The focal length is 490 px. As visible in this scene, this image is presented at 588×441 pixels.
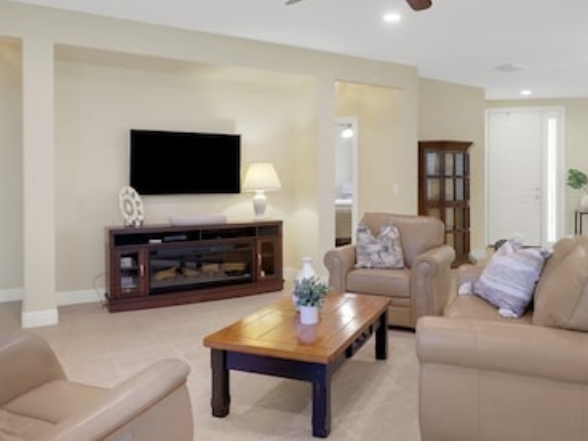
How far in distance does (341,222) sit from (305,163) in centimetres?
213

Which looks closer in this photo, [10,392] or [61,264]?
[10,392]

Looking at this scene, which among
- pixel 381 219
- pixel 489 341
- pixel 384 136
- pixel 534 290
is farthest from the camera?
pixel 384 136

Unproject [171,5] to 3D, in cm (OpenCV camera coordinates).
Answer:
(-98, -176, 404)

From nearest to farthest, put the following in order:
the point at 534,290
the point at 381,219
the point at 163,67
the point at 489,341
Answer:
1. the point at 489,341
2. the point at 534,290
3. the point at 381,219
4. the point at 163,67

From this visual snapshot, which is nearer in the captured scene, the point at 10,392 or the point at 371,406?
the point at 10,392

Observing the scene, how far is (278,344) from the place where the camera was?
7.92ft

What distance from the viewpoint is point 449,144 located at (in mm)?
6377

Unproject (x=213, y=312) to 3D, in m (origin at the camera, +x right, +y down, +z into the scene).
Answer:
(-0.73, 0.85, 4.64)

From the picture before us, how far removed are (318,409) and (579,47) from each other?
4778 mm

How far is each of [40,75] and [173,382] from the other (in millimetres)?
3494

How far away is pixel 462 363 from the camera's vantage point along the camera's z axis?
6.17 feet

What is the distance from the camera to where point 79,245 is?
512cm

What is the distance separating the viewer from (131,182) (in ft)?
17.0

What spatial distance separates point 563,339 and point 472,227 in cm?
562

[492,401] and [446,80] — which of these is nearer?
[492,401]

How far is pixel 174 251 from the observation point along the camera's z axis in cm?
494

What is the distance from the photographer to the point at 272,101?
5963mm

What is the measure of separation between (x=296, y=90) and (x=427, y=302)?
3.38 meters

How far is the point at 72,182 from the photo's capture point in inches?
199

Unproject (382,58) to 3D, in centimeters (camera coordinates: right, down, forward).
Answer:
(104, -188, 552)

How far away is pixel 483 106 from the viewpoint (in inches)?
284

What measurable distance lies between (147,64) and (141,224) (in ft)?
5.26
